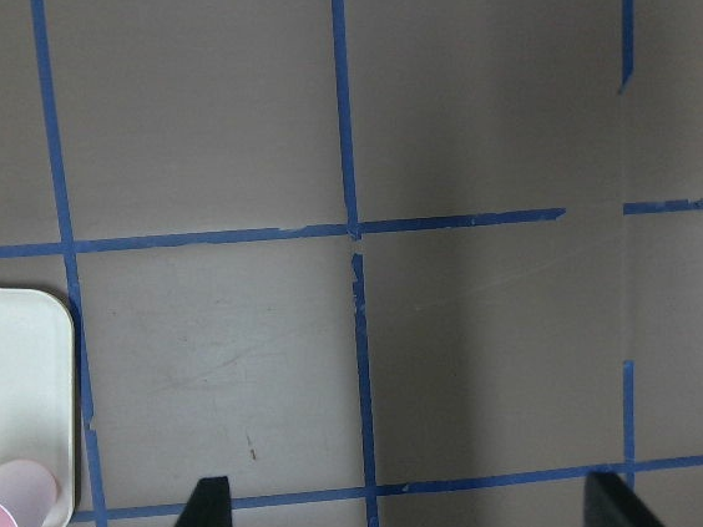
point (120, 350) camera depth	507 millimeters
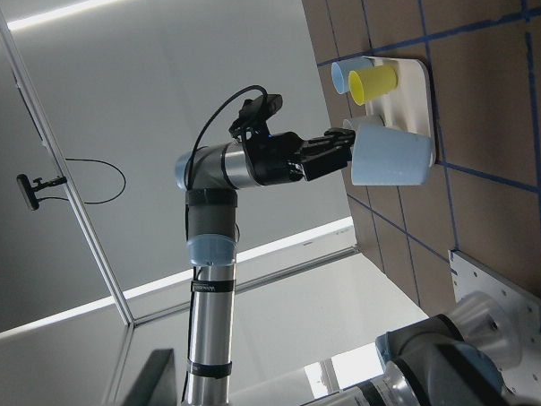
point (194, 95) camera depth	2045 millimeters
